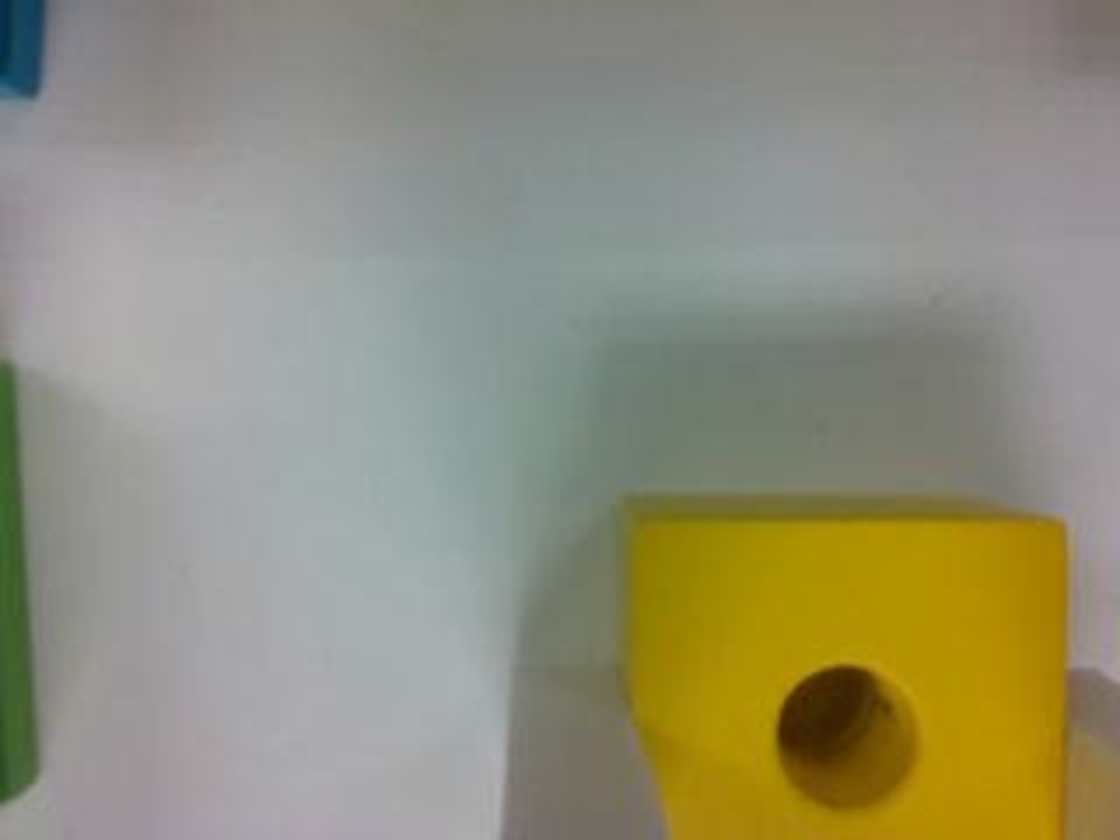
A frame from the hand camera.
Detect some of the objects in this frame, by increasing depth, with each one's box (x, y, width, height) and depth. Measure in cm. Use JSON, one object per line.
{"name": "blue block", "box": [0, 0, 46, 98], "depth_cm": 14.7}
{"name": "green block", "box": [0, 364, 38, 438], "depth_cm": 14.9}

